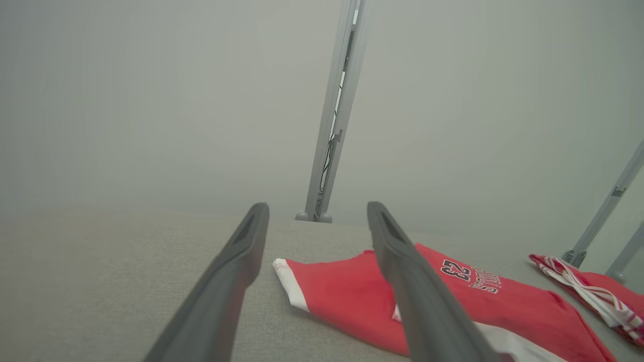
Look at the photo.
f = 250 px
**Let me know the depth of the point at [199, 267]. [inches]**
about 11.2 inches

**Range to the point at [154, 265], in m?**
about 0.276 meters

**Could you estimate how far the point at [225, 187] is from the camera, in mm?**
about 679 millimeters

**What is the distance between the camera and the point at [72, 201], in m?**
about 0.642 meters

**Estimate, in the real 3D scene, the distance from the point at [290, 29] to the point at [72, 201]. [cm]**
about 72.8 centimeters

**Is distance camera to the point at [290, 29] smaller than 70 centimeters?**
yes

